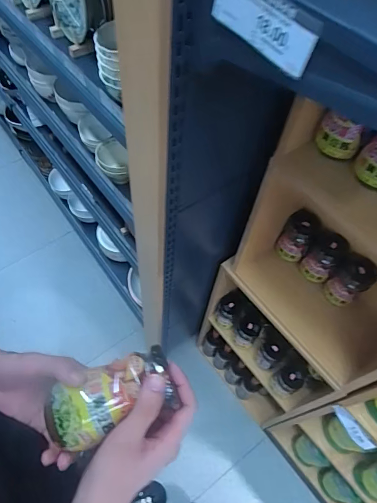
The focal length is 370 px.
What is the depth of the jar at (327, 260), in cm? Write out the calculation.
Edges: (341, 235), (307, 280)
Actual size ≈ 12.7 cm
Size in pixels = √((341 − 307)² + (280 − 235)²) = 56 px
Distance from the camera = focal length × actual size / size in pixels = 370 × 12.7 / 56 = 83.9 cm
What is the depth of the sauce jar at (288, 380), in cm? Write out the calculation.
Edges: (270, 380), (305, 380)
Actual size ≈ 9.9 cm
Size in pixels = 305 − 270 = 35 px
Distance from the camera = focal length × actual size / size in pixels = 370 × 9.9 / 35 = 104.7 cm
